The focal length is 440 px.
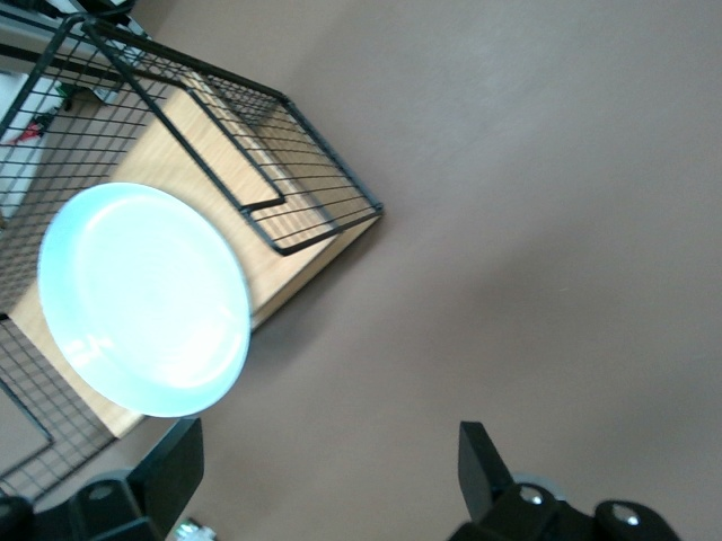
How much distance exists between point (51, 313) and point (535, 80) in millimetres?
462

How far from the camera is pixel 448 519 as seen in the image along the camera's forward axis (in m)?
0.514

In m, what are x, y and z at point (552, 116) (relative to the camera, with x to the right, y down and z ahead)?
(0.171, -0.141, 0.393)

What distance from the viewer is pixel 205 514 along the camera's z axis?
24.07 inches

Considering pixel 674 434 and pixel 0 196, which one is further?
pixel 0 196

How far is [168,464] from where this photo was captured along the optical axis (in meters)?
0.123

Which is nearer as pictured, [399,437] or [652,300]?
[652,300]

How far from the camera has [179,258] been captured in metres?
0.333

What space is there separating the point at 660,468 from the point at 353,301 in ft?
1.171

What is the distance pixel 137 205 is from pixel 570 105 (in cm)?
37.4

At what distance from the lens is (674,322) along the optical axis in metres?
0.406

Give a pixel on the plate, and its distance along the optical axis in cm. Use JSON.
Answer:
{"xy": [144, 298], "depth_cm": 35.1}

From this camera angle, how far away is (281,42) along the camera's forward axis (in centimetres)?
43.7

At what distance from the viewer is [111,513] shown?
98 millimetres

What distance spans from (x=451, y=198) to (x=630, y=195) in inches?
6.26

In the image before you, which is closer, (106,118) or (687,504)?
(687,504)

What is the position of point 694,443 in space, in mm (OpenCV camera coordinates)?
(325, 169, 426)

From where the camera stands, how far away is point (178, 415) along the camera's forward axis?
1.128 ft
